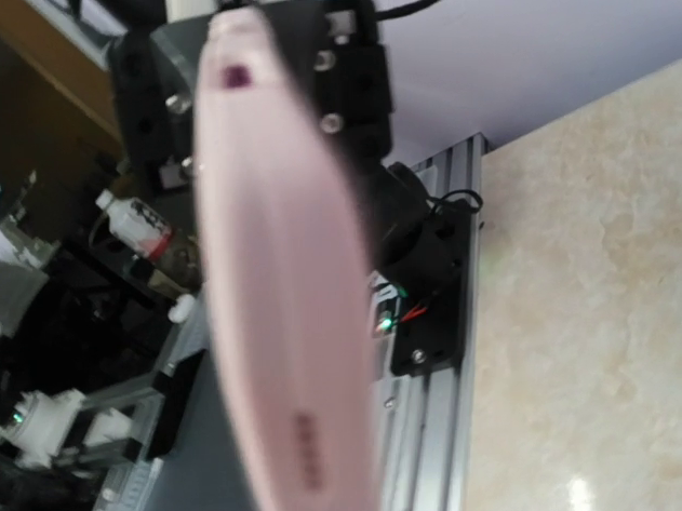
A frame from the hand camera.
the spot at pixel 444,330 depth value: 463 mm.
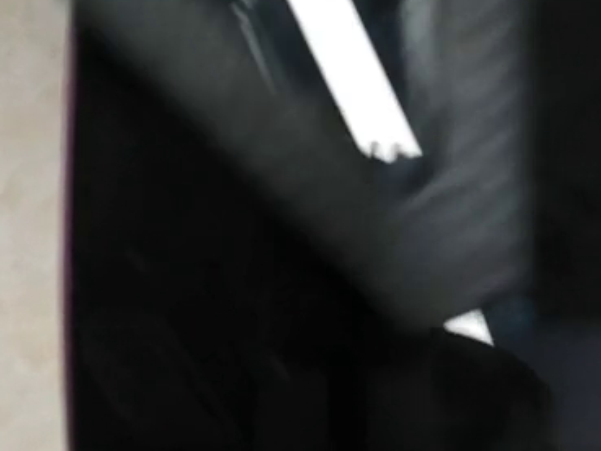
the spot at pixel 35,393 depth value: 275 mm.
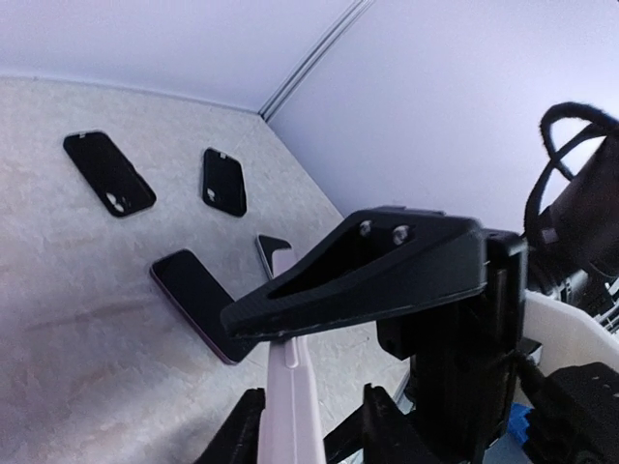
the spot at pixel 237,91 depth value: 814 mm.
